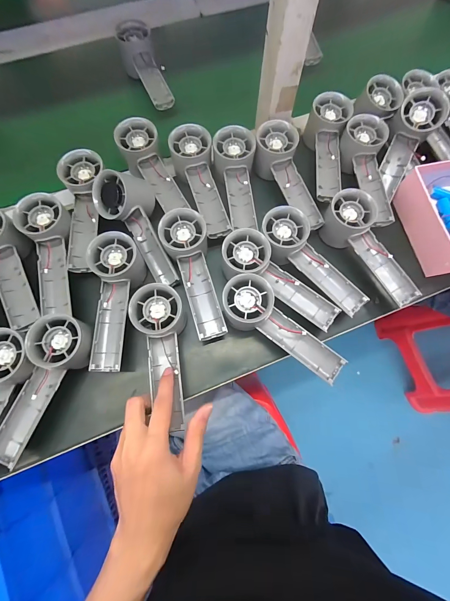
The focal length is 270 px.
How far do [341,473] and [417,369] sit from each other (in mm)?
488

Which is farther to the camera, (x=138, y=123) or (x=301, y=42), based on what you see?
(x=138, y=123)

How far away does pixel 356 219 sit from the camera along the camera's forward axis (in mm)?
351

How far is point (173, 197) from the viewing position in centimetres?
38.5

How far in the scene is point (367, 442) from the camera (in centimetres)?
105.5

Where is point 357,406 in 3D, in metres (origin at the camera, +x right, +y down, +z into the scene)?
(0.520, 0.416, 1.078)

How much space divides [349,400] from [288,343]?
933mm

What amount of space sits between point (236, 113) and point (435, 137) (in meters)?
0.309

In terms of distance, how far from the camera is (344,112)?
1.292ft

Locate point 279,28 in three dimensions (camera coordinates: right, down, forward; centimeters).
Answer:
(6.0, -29.8, 30.2)

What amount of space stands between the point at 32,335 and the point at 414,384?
1.153 metres

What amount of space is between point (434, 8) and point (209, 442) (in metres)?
0.995

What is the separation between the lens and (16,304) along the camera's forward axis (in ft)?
1.066

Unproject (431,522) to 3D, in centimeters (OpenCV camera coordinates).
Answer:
(68.5, 73.5, 91.3)

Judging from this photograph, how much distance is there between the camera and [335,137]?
400 mm

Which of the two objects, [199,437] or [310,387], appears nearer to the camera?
[199,437]

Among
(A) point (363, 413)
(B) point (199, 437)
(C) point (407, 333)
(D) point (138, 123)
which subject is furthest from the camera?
(A) point (363, 413)

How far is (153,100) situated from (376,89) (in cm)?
33.2

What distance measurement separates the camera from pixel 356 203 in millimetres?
349

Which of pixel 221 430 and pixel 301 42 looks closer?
pixel 301 42

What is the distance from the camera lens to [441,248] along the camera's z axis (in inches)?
13.40

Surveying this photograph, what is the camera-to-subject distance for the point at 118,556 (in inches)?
9.65

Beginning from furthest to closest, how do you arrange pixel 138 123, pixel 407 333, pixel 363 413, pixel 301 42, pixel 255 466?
1. pixel 363 413
2. pixel 407 333
3. pixel 255 466
4. pixel 138 123
5. pixel 301 42
